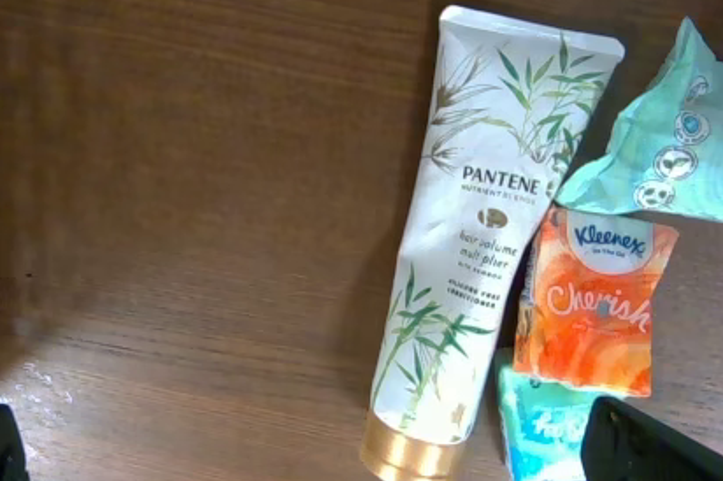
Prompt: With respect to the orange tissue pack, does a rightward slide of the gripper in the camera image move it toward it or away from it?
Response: toward it

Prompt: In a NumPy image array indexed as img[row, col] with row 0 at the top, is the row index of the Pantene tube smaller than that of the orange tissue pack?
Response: yes

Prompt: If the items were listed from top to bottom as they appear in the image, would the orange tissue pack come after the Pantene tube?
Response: yes

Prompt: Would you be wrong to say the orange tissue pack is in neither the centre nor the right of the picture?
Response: yes

